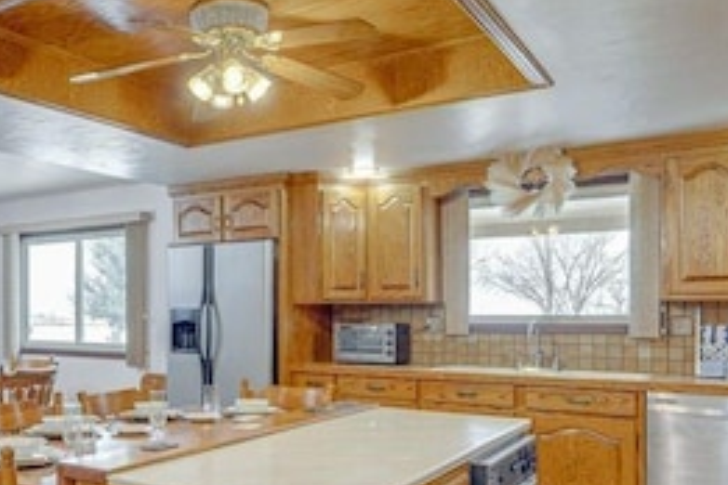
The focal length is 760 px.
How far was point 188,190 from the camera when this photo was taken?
5.65 meters

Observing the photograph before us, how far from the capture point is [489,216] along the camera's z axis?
545 cm

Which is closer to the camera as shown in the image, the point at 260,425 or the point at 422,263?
the point at 260,425

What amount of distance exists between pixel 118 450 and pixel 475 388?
9.00 ft

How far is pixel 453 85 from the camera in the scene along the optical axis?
3607mm

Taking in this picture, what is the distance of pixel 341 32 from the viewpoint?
2558 millimetres

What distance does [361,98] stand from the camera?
3.77 meters

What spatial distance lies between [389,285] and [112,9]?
2966 mm

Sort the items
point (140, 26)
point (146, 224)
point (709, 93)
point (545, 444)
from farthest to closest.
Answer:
point (146, 224) > point (545, 444) > point (709, 93) > point (140, 26)

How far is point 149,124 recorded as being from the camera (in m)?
3.98

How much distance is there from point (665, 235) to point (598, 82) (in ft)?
4.89

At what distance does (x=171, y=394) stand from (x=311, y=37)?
3657 millimetres

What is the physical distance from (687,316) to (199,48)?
10.8 feet

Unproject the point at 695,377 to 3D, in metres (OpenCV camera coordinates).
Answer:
(1.79, 0.79, 4.73)

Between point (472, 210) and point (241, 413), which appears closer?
point (241, 413)

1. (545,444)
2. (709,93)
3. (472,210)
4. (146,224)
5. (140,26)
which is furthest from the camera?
(146,224)

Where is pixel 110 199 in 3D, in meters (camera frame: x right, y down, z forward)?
(-2.35, -0.40, 6.71)

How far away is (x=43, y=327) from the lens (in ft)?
23.3

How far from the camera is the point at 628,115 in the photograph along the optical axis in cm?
418

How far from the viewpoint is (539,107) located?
389 centimetres

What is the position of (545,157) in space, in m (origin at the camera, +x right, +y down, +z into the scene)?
(0.98, -0.47, 4.82)

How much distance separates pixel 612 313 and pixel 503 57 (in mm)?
2395

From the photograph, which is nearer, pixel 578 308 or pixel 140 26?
pixel 140 26
